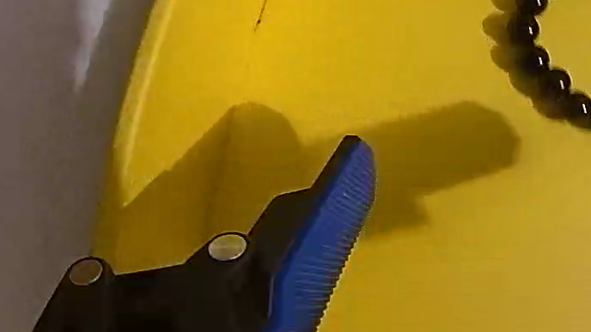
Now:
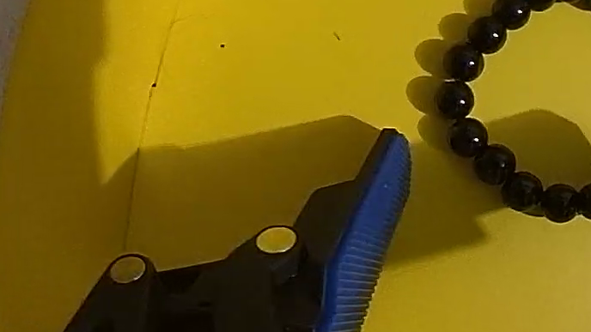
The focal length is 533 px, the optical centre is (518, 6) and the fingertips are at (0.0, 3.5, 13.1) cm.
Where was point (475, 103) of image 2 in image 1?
[540, 33]
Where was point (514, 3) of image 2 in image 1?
out of view
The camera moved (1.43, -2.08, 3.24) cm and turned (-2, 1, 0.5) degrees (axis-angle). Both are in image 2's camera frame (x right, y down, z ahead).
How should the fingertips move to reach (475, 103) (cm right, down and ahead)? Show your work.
Same point in image 1: (540, 33)
Lens distortion: small
Without the rotation = (540, 33) rotated by (2, -1, -0.5) degrees = (531, 14)
Parallax in y = 14 - 103 = -89 px
Pixels from centre = 14 - 6 = 8 px
Depth = (focal length * move down - pixels from centre * move ahead) / parallax = (533 * (-2.08) - 8 * 3.24) / (-89) = (-1108.64 - 25.92) / (-89) = -1134.56 / (-89) = 12.7 cm
Right of the camera = (x - centre x) * depth / focal length = (475 - 518) * 12.7 / 533 = -1.0 cm
Down from the camera = (y - centre y) * depth / focal length = (103 - 6) * 12.7 / 533 = 2.3 cm
Offset = (right, down, depth) - fingertips = (-1.0, 2.3, 12.7) - (0.0, 3.5, 13.1) = (-1.0, -1.2, -0.4) cm
Between the fingers? maybe
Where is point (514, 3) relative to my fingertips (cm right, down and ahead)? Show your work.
Same point in image 1: out of view, so can't triangulate
Estimated depth ≈ 13.6 cm
Right of the camera = (x - centre x) * depth / focal length = (514 - 518) * 13.6 / 533 = -0.1 cm
Down from the camera = (y - centre y) * depth / focal length = (3 - 6) * 13.6 / 533 = -0.1 cm
Offset = (right, down, depth) - fingertips = (-0.1, -0.1, 13.6) - (0.0, 3.5, 13.1) = (-0.1, -3.6, 0.5) cm
Between the fingers? no
